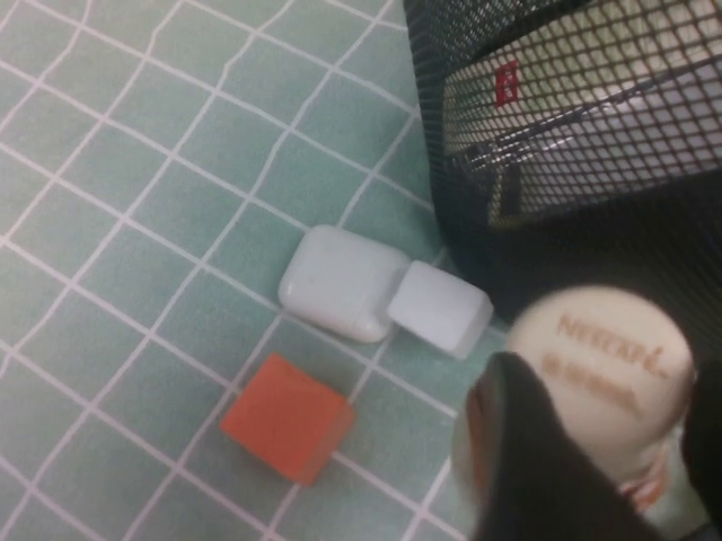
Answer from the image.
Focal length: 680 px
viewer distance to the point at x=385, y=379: 258 mm.
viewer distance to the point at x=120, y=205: 299 mm.
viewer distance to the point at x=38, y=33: 339 mm.
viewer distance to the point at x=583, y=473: 78 mm.
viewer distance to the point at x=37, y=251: 297 mm.
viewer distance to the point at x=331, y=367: 262 mm.
